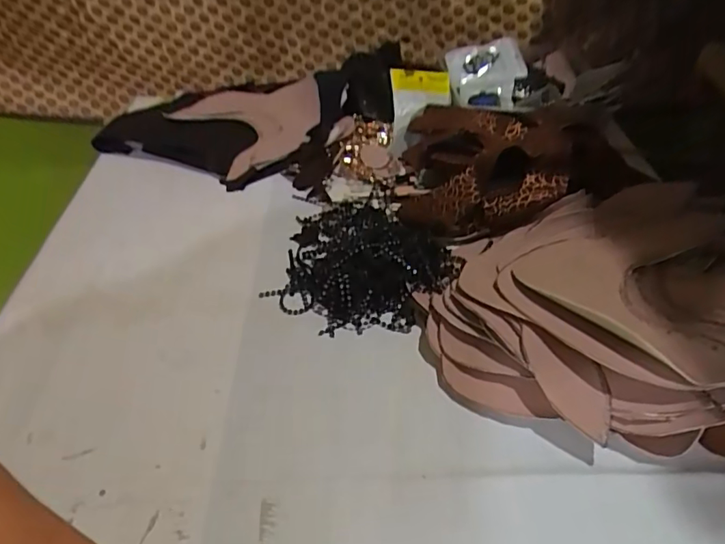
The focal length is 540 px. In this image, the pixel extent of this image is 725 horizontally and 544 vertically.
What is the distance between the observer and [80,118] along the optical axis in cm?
95.0

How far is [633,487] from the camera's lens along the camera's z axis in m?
0.357

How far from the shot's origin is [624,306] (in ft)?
1.340

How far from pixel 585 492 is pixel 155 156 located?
0.599 m

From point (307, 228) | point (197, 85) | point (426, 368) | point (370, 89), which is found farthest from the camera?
point (197, 85)

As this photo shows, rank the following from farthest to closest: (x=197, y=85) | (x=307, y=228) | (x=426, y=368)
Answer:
(x=197, y=85) > (x=307, y=228) > (x=426, y=368)

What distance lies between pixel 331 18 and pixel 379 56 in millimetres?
217

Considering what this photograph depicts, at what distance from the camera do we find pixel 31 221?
1124 mm

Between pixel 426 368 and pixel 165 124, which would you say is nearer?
pixel 426 368

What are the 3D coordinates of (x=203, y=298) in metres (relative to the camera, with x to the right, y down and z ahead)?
(-0.149, 0.025, 0.500)

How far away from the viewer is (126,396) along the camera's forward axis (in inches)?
16.65

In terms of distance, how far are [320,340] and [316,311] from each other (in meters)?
0.032

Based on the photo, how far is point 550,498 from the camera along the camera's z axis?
351 mm

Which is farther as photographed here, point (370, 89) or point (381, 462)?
point (370, 89)

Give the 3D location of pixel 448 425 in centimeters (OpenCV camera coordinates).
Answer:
(6.4, 11.4, 39.9)

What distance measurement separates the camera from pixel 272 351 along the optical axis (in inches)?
17.95

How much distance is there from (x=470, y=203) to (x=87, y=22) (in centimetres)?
71.3

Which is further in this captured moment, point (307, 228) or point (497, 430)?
point (307, 228)

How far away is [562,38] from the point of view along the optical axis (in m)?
0.801

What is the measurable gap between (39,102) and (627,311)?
3.217ft

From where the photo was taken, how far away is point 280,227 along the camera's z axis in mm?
569

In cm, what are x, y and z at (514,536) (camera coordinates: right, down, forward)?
(9.4, 16.5, 33.4)

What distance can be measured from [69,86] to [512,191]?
0.819 meters
